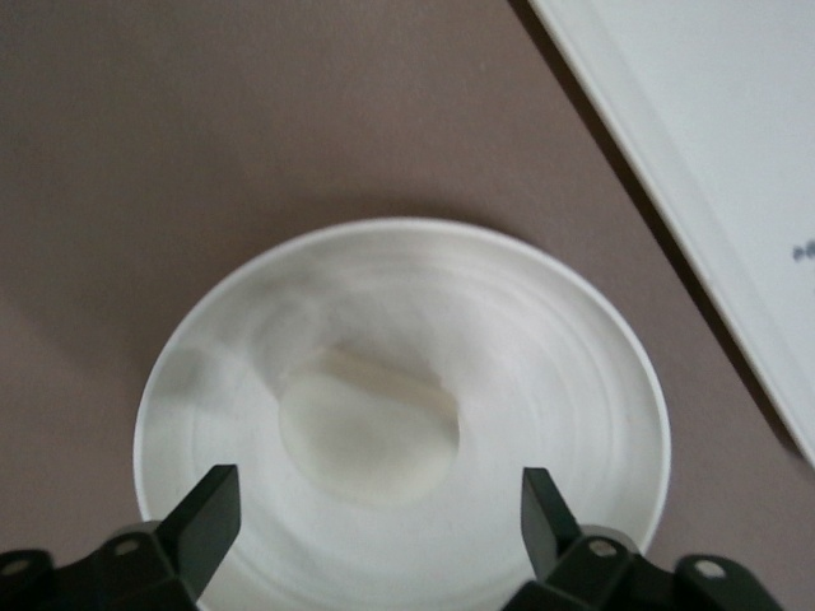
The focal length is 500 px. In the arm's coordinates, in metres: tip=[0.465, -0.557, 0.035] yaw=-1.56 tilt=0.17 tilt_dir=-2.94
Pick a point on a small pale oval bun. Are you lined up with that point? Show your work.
Small pale oval bun: pixel (369, 427)
Going straight down, the gripper lands at: (382, 444)
Gap right in the picture: about -0.004 m
Gap up in the picture: about 0.008 m
Picture right, in the arm's axes = (cos(yaw), sin(yaw)) = (cos(-1.56), sin(-1.56)) = (0.011, -1.000)
Picture up, in the arm's axes = (-sin(yaw), cos(yaw)) = (1.000, 0.011)
Move = gap right * picture right + gap up * picture up = -0.004 * (0.011, -1.000) + 0.008 * (1.000, 0.011) = (0.008, 0.004) m
New position = tip + move = (0.465, -0.557) + (0.008, 0.004) = (0.473, -0.553) m
Distance to move = sqrt(0.008^2 + 0.004^2) = 0.009 m
Lined up (within 0.02 m)? 0.009 < 0.02, so yes
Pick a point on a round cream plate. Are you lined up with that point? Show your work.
Round cream plate: pixel (597, 382)
Going straight down, the gripper lands at: (382, 444)
Gap right in the picture: about 0.084 m
Gap up in the picture: about 0.025 m
Picture right, in the arm's axes = (cos(yaw), sin(yaw)) = (cos(-1.56), sin(-1.56)) = (0.011, -1.000)
Picture up, in the arm's axes = (-sin(yaw), cos(yaw)) = (1.000, 0.011)
Move = gap right * picture right + gap up * picture up = 0.084 * (0.011, -1.000) + 0.025 * (1.000, 0.011) = (0.026, -0.084) m
New position = tip + move = (0.465, -0.557) + (0.026, -0.084) = (0.491, -0.641) m
Distance to move = sqrt(0.026^2 + (-0.084)^2) = 0.088 m
Lined up (within 0.02 m)? 0.088 >= 0.02, so no
